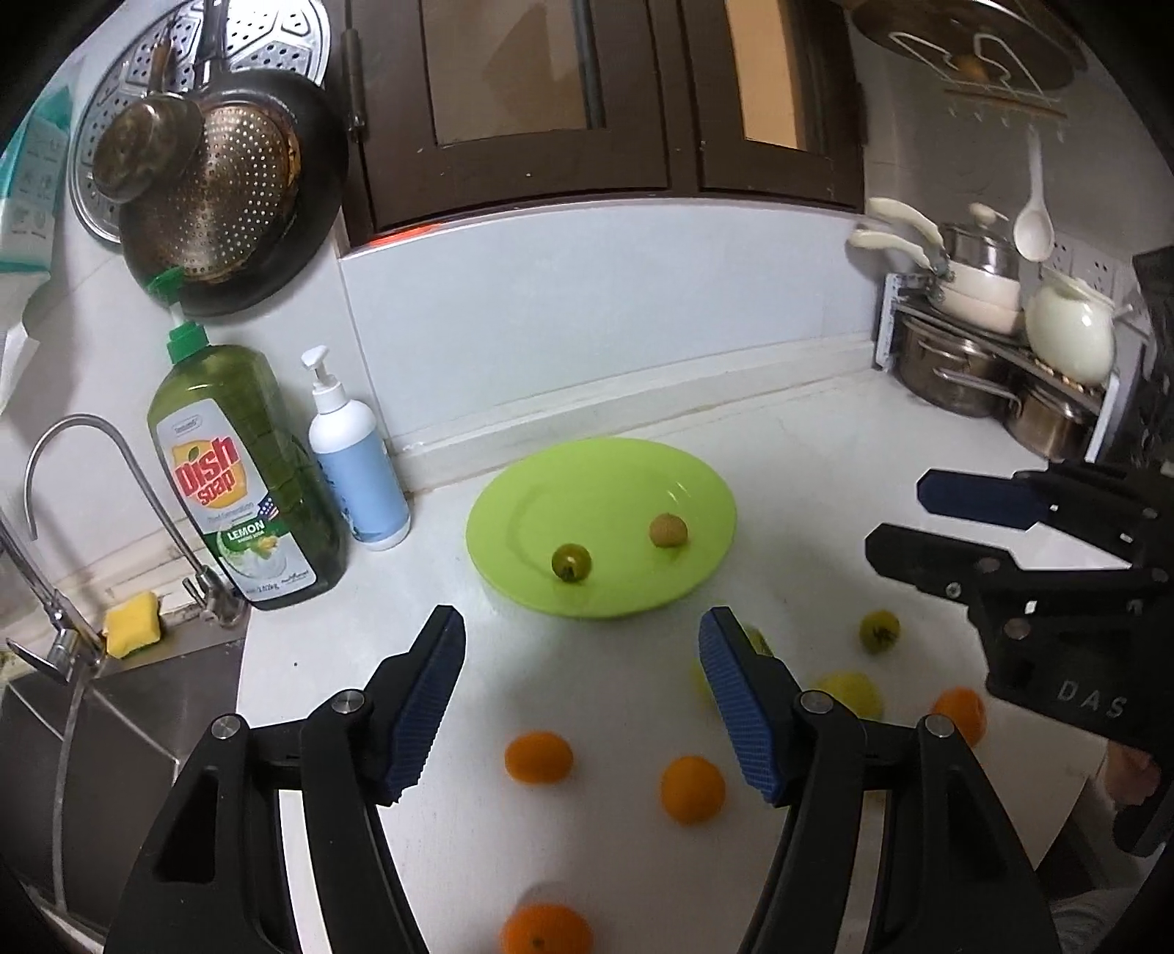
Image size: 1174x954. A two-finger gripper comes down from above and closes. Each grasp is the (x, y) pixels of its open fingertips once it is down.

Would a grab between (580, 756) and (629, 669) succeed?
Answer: No

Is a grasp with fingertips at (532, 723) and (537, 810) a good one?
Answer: Yes

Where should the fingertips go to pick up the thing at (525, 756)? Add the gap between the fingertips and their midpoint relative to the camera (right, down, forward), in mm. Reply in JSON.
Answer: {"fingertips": [[539, 805], [544, 727]], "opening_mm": 50, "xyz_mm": [-22, 147, 217]}

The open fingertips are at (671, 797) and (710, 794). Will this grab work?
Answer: No

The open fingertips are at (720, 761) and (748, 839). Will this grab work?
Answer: No

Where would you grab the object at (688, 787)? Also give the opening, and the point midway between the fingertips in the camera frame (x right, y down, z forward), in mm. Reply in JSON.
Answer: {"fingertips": [[638, 801], [740, 787]], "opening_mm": 54, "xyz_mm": [56, 155, 193]}

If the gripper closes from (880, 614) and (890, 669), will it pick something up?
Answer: Yes

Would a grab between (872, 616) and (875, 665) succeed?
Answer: Yes

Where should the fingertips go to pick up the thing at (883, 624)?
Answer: [[860, 607], [887, 676]]

